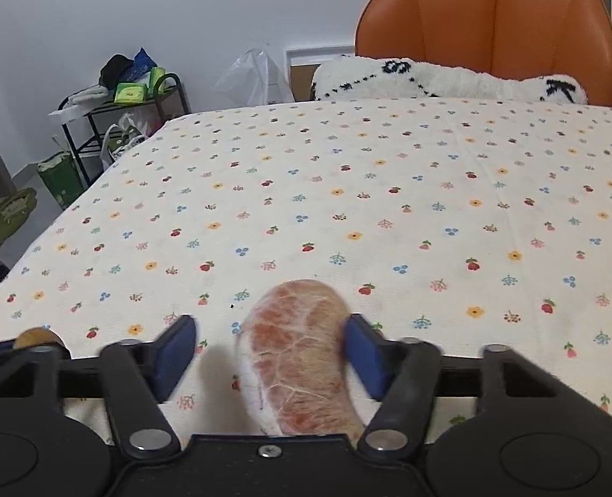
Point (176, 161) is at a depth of 34 centimetres.
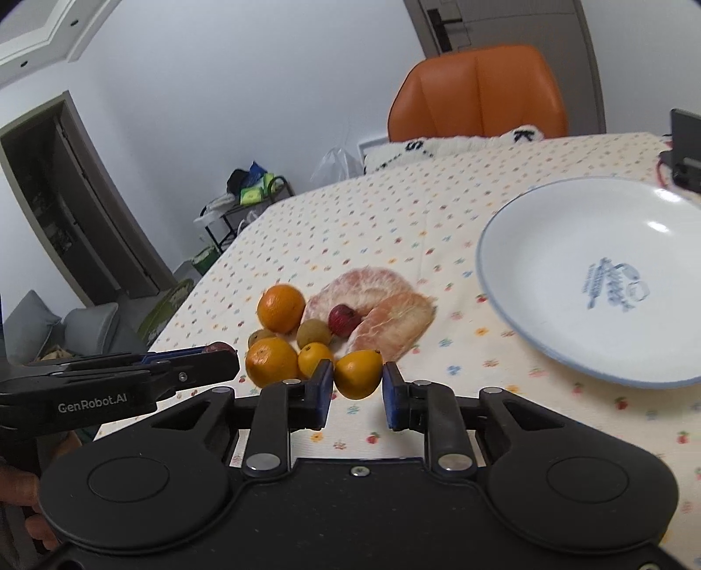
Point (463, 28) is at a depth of 114 centimetres.
